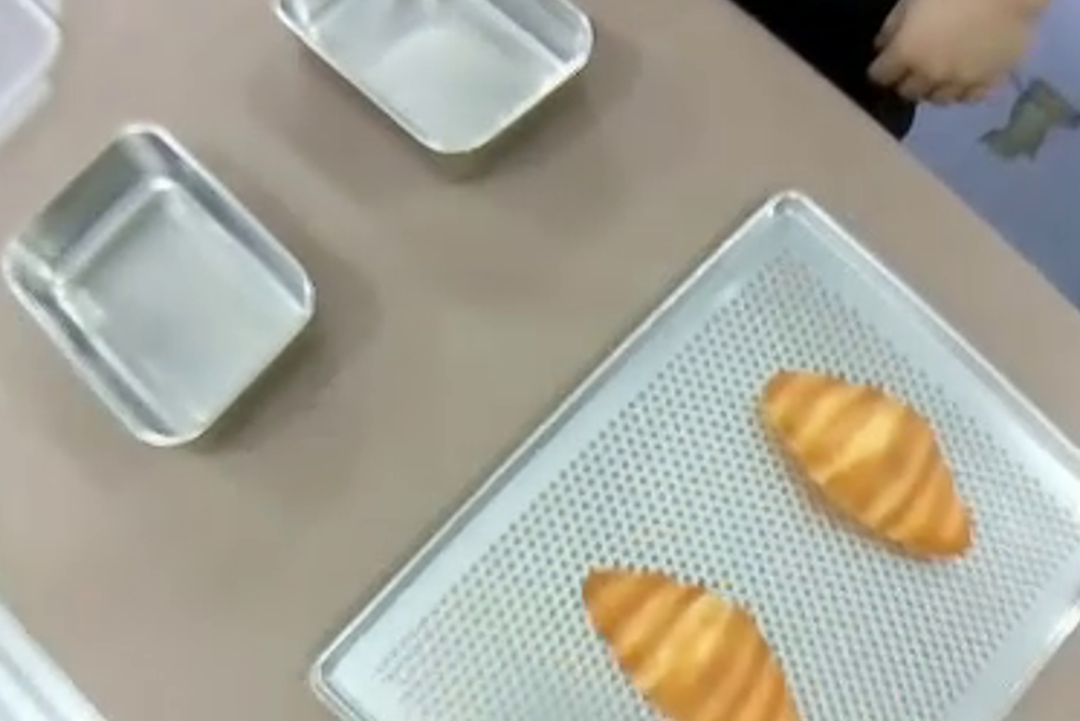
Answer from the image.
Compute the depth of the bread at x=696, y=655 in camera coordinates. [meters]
The z-distance from the camera to the bread at x=696, y=655 is 0.531 meters.

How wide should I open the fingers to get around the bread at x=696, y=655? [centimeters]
A gripper closing on the bread at x=696, y=655 needs an opening of about 6.7 centimeters.

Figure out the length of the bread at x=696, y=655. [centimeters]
Measured along its longest side, the bread at x=696, y=655 is about 12.4 centimeters.

